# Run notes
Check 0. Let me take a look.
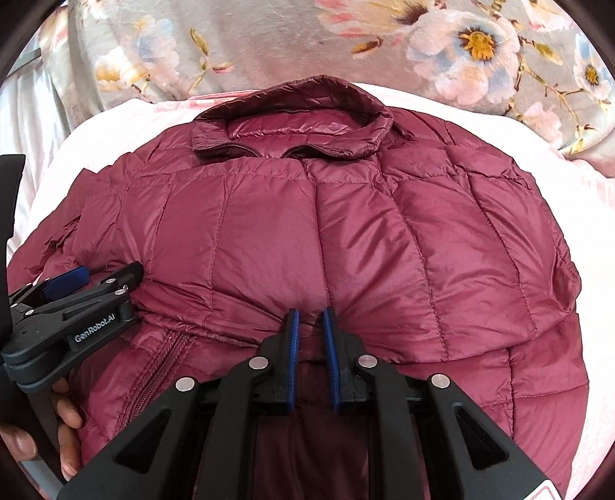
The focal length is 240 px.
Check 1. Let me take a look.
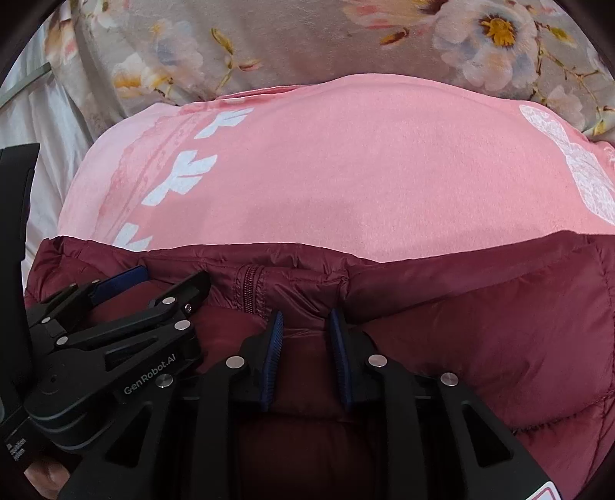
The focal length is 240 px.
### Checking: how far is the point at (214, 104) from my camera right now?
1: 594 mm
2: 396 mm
2: 396 mm

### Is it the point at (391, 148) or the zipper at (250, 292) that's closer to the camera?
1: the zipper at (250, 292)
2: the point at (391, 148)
1: the zipper at (250, 292)

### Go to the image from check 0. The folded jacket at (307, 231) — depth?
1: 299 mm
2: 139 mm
2: 139 mm

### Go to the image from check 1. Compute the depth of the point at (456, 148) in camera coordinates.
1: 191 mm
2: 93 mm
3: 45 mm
1: 191 mm

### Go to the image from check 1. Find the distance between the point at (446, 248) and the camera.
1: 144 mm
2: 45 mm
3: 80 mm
1: 144 mm

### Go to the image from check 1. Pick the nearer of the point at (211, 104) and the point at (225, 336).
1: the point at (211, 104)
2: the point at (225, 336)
2: the point at (225, 336)

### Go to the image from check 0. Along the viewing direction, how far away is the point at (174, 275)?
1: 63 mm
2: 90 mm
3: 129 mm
3: 129 mm

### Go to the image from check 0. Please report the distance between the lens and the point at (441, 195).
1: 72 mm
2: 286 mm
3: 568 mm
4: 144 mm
4: 144 mm

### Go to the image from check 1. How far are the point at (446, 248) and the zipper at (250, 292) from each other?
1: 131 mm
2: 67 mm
1: 131 mm

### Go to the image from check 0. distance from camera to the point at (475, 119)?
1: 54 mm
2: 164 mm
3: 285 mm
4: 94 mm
3: 285 mm

